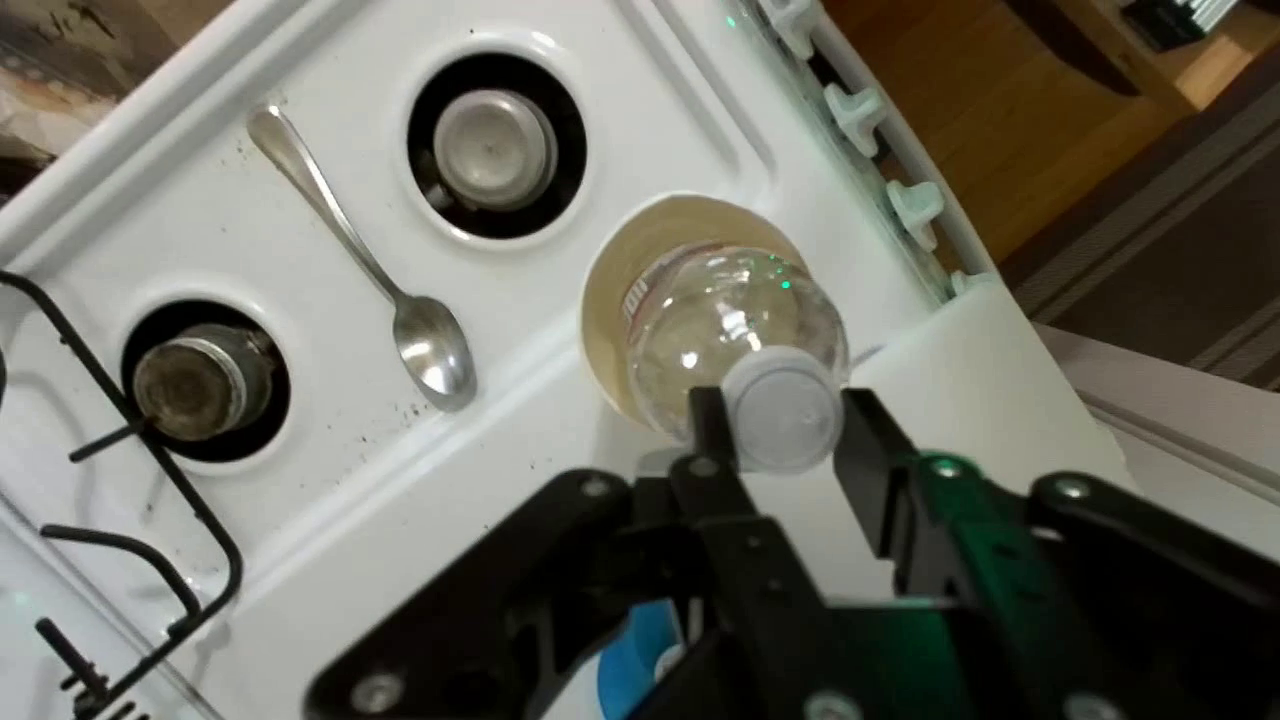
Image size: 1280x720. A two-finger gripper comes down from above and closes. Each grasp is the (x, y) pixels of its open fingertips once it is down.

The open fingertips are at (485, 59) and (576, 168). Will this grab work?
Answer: No

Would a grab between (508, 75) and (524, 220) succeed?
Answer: Yes

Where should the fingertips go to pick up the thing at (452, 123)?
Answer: [[474, 226], [514, 77]]

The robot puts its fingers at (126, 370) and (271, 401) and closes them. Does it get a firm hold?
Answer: Yes

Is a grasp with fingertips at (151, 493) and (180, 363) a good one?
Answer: No

